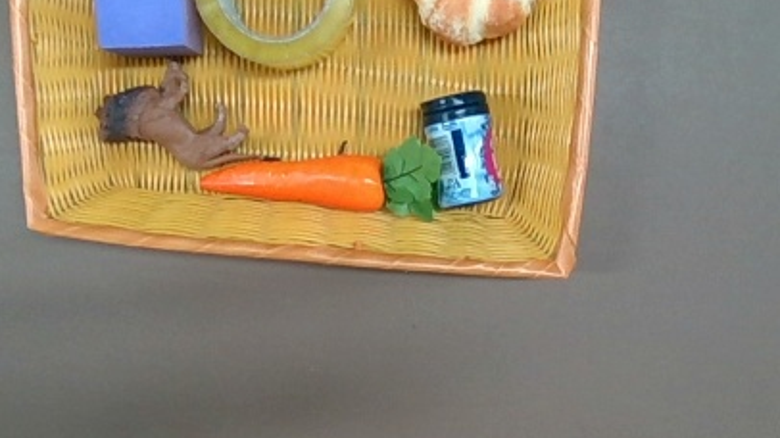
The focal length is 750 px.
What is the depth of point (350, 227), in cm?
55.4
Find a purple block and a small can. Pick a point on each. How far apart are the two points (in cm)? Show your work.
Purple block: at (146, 14), depth ≈ 50.5 cm
Small can: at (458, 129), depth ≈ 52.7 cm
Difference in the image plane ≈ 22.7 cm
Depth difference = 52.7 - 50.5 = 2.2 cm
Straight-line distance = √(difference in the image plane² + depth difference²) = √(22.7² + 2.2²) = 22.8 cm
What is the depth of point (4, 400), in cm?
62.1
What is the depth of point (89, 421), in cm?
62.3
